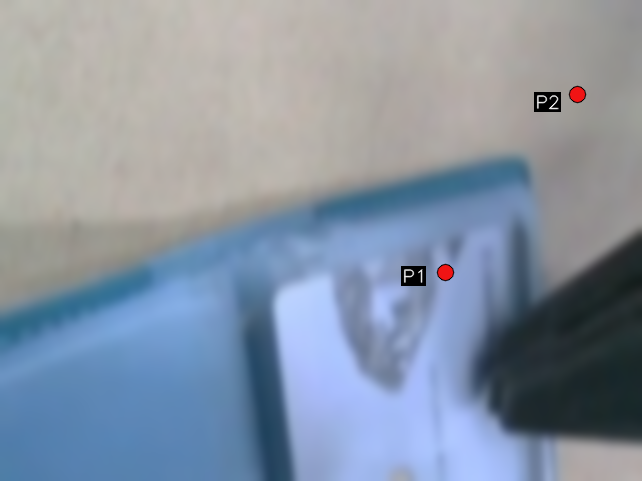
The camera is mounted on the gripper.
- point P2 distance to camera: 0.23 m
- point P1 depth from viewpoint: 0.18 m
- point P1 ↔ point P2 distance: 0.08 m
